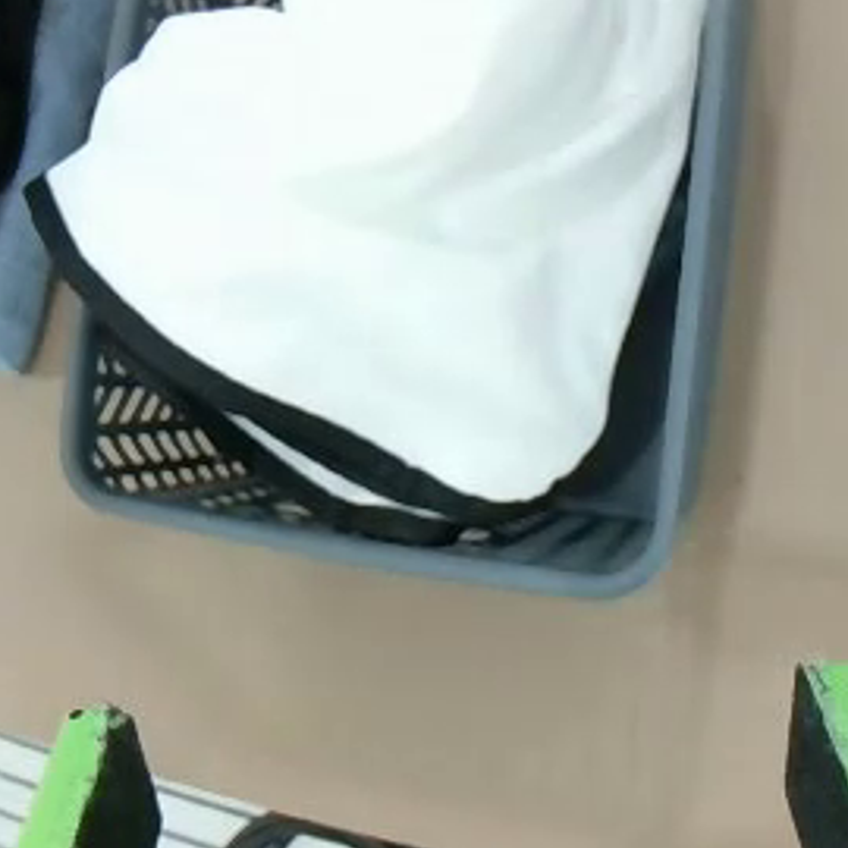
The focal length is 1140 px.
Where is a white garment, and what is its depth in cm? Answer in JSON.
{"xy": [378, 199], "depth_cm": 33.2}
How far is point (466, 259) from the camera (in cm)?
35.0
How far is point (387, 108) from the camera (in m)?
0.325
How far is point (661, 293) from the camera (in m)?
0.441
